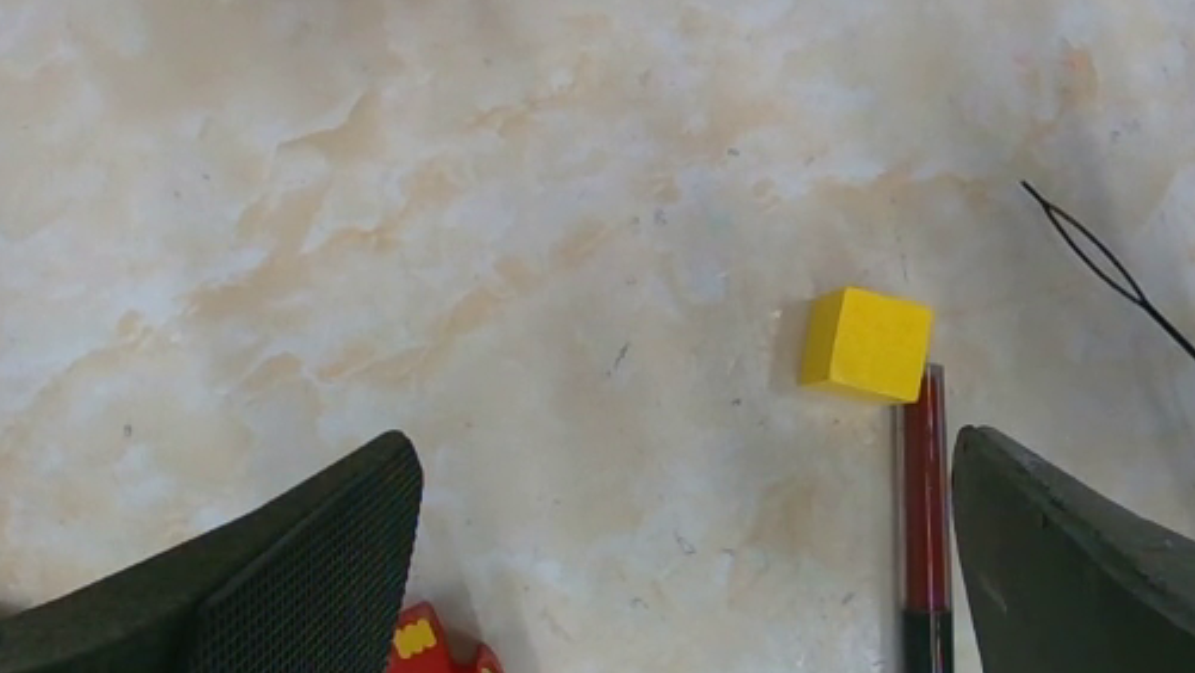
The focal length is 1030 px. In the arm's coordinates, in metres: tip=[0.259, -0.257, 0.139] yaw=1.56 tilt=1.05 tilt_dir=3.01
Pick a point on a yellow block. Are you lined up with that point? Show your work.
Yellow block: pixel (867, 330)
Spot straight below the gripper: (581, 473)
Offset right in the image ≈ 0.069 m
Offset up in the image ≈ 0.037 m
Image right, in the arm's axes = (cos(yaw), sin(yaw)) = (cos(1.56), sin(1.56)) = (0.011, 1.000)
Image up, in the arm's axes = (-sin(yaw), cos(yaw)) = (-1.000, 0.011)
Move = offset right * image right + offset up * image up = 0.069 * (0.011, 1.000) + 0.037 * (-1.000, 0.011) = (-0.036, 0.069) m
New position = tip + move = (0.259, -0.257) + (-0.036, 0.069) = (0.223, -0.188) m
Length of the move = sqrt((-0.036)^2 + 0.069^2) = 0.078 m
Lined up (within 0.02 m)? 0.078 >= 0.02, so no
